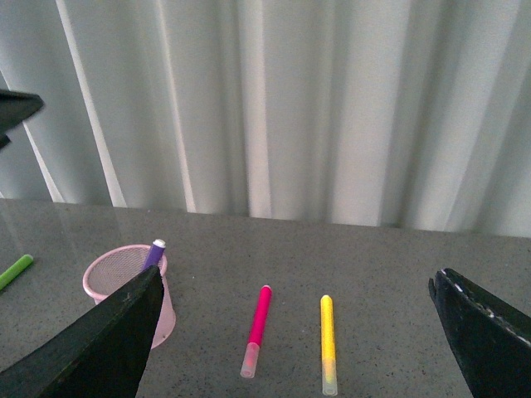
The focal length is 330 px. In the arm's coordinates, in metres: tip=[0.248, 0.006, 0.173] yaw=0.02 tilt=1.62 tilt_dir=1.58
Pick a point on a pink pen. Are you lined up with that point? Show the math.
Pink pen: at (260, 314)
Spot straight below the gripper: below the image
Error right in the image: about -0.022 m
Error up in the image: about 0.237 m
Image right, in the arm's axes = (cos(yaw), sin(yaw)) = (cos(0.02), sin(0.02)) = (1.000, 0.020)
Image up, in the arm's axes = (-sin(yaw), cos(yaw)) = (-0.020, 1.000)
Move = error right * image right + error up * image up = -0.022 * (1.000, 0.020) + 0.237 * (-0.020, 1.000) = (-0.027, 0.237) m
New position = tip + move = (0.248, 0.006) + (-0.027, 0.237) = (0.221, 0.243) m
Distance to move = sqrt((-0.027)^2 + 0.237^2) = 0.239 m
Lined up (within 0.02 m)? 0.239 >= 0.02, so no
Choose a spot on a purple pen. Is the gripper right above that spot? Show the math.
Purple pen: at (153, 257)
Spot straight below the gripper: below the image
Error right in the image: about -0.141 m
Error up in the image: about 0.230 m
Image right, in the arm's axes = (cos(yaw), sin(yaw)) = (cos(0.02), sin(0.02)) = (1.000, 0.020)
Image up, in the arm's axes = (-sin(yaw), cos(yaw)) = (-0.020, 1.000)
Move = error right * image right + error up * image up = -0.141 * (1.000, 0.020) + 0.230 * (-0.020, 1.000) = (-0.146, 0.227) m
New position = tip + move = (0.248, 0.006) + (-0.146, 0.227) = (0.102, 0.233) m
Distance to move = sqrt((-0.146)^2 + 0.227^2) = 0.270 m
Lined up (within 0.02 m)? 0.270 >= 0.02, so no
